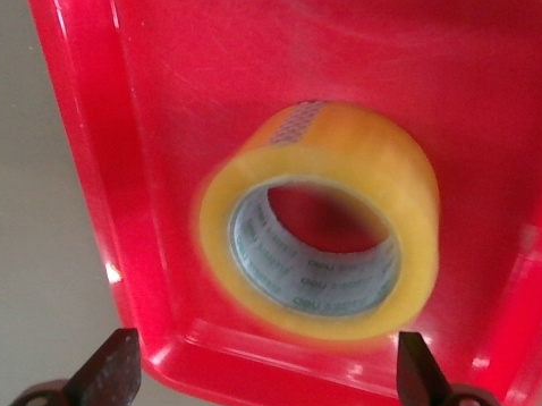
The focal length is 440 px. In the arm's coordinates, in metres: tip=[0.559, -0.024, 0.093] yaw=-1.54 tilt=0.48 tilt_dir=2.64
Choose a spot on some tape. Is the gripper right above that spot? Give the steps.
Tape: pixel (356, 142)
Spot straight below the gripper: (324, 208)
Gap right in the image ≈ 0.019 m
Gap up in the image ≈ 0.058 m
Image right, in the arm's axes = (cos(yaw), sin(yaw)) = (cos(-1.54), sin(-1.54)) = (0.031, -1.000)
Image up, in the arm's axes = (-sin(yaw), cos(yaw)) = (1.000, 0.031)
Move = gap right × image right + gap up × image up = 0.019 × (0.031, -1.000) + 0.058 × (1.000, 0.031) = (0.059, -0.017) m
New position = tip + move = (0.559, -0.024) + (0.059, -0.017) = (0.618, -0.041) m
Distance to move = √(0.059² + (-0.017)²) = 0.061 m
Lined up (within 0.02 m)? 0.061 ≥ 0.02, so no
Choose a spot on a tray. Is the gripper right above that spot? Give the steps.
Tray: pixel (163, 78)
Spot straight below the gripper: (324, 208)
Gap right in the image ≈ -0.088 m
Gap up in the image ≈ 0.066 m
Image right, in the arm's axes = (cos(yaw), sin(yaw)) = (cos(-1.54), sin(-1.54)) = (0.031, -1.000)
Image up, in the arm's axes = (-sin(yaw), cos(yaw)) = (1.000, 0.031)
Move = gap right × image right + gap up × image up = -0.088 × (0.031, -1.000) + 0.066 × (1.000, 0.031) = (0.063, 0.090) m
New position = tip + move = (0.559, -0.024) + (0.063, 0.090) = (0.622, 0.066) m
Distance to move = √(0.063² + 0.090²) = 0.110 m
Lined up (within 0.02 m)? 0.110 ≥ 0.02, so no
